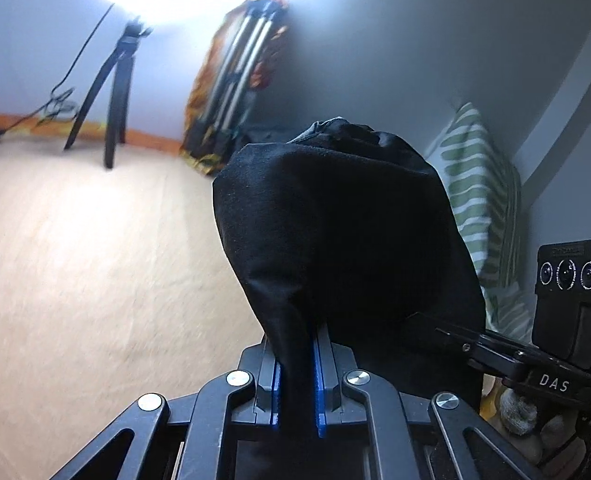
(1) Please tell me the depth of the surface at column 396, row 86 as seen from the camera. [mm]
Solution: 533 mm.
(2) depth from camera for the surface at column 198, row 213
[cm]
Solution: Approximately 35.2 cm.
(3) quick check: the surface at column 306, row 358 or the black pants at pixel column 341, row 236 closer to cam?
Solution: Closer: the surface at column 306, row 358
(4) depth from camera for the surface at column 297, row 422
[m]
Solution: That's 0.089 m.
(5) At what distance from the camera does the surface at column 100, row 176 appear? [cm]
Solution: About 30.3 cm from the camera.
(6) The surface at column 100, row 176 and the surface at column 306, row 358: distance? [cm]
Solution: approx 35.1 cm
